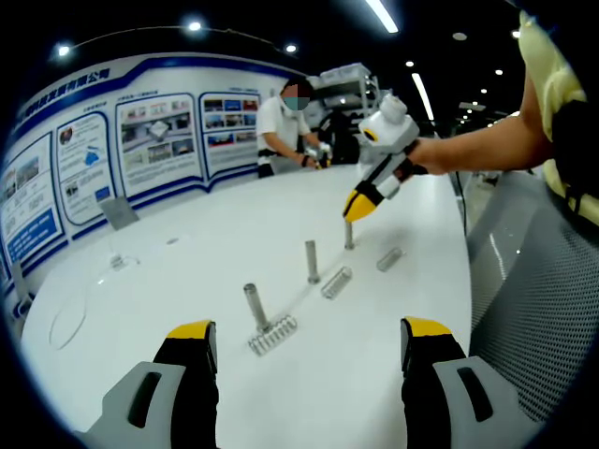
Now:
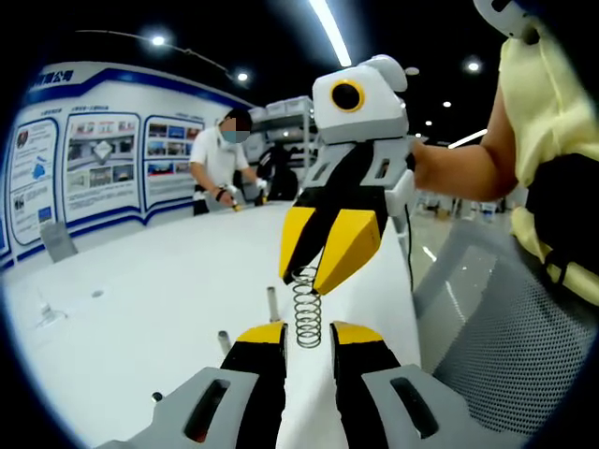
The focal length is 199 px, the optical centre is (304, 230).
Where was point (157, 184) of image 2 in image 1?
[218, 154]
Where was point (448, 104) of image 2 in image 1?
[500, 72]
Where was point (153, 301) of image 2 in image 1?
[233, 241]
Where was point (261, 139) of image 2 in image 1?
[319, 106]
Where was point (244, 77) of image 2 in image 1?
[293, 48]
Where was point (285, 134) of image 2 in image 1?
[342, 101]
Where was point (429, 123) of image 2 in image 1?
[484, 90]
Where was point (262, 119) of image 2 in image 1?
[318, 86]
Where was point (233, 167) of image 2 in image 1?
[297, 133]
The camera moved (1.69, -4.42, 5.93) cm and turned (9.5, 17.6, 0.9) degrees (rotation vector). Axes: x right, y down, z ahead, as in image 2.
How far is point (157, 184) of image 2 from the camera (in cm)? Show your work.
Same point in image 1: (218, 154)
Lens distortion: too large to triangulate
Depth by eye ≈ 177.7 cm
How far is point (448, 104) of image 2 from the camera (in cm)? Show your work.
Same point in image 1: (500, 72)
Lens distortion: too large to triangulate
Depth by eye ≈ 273.1 cm
